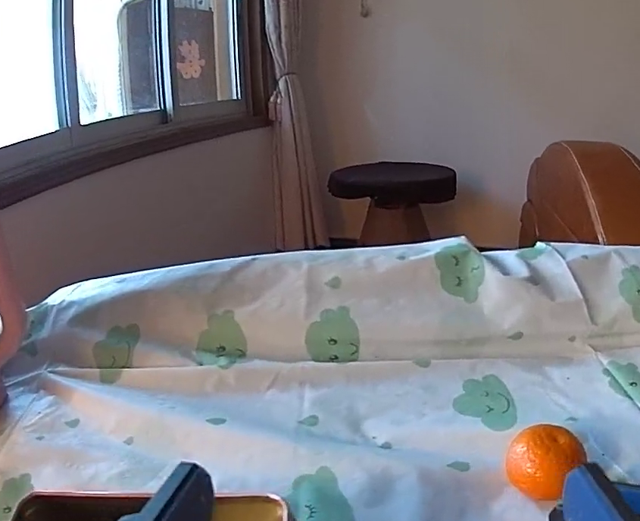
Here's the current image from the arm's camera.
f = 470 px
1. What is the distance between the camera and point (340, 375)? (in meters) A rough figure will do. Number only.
0.33
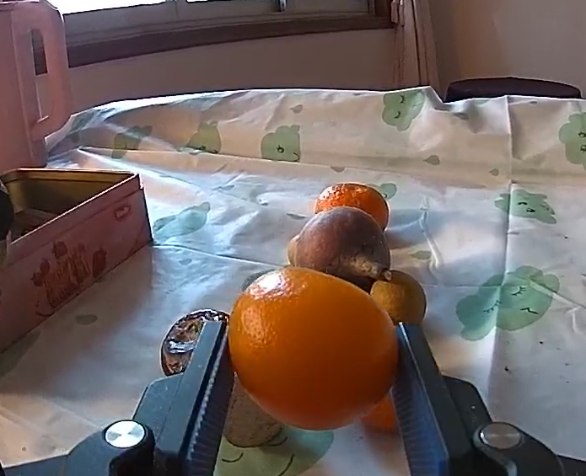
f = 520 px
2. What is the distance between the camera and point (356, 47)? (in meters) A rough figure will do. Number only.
2.17
